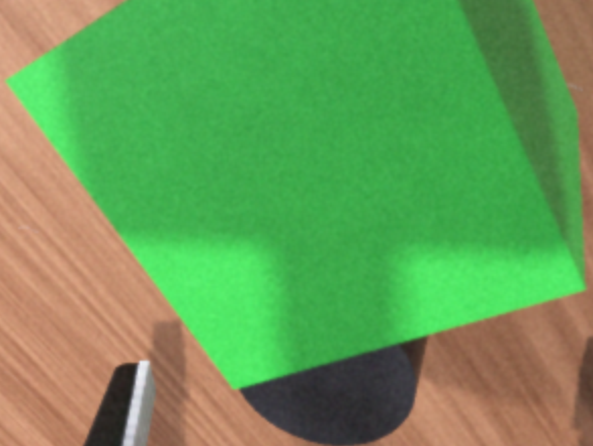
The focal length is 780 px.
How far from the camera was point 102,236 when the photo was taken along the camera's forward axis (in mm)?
162

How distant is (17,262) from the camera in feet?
0.566

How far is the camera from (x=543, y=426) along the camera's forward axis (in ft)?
0.515

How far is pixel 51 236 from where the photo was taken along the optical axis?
16.6cm

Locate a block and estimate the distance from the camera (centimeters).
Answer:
[332,116], 8.1 centimeters
